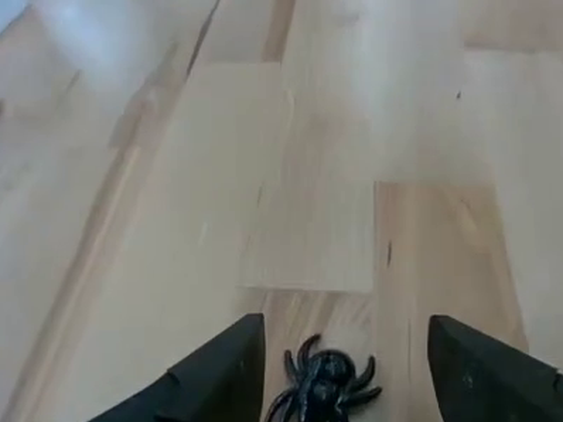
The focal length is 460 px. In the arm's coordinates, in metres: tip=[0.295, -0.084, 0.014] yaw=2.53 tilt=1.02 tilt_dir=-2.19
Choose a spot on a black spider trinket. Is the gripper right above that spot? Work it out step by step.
Black spider trinket: at (324, 392)
Where the gripper would land: (344, 370)
Offset right in the image ≈ -0.005 m
Offset up in the image ≈ -0.006 m
Image right, in the arm's axes = (cos(yaw), sin(yaw)) = (cos(2.53), sin(2.53)) = (-0.819, 0.574)
Image up, in the arm's axes = (-sin(yaw), cos(yaw)) = (-0.574, -0.819)
Move = offset right · image right + offset up · image up = -0.005 · (-0.819, 0.574) + (-0.006) · (-0.574, -0.819) = (0.008, 0.002) m
Target = tip + move = (0.295, -0.084) + (0.008, 0.002) = (0.303, -0.082) m
Length of the move = √(0.008² + 0.002²) = 0.008 m
Lined up (within 0.02 m)? 0.008 < 0.02, so yes
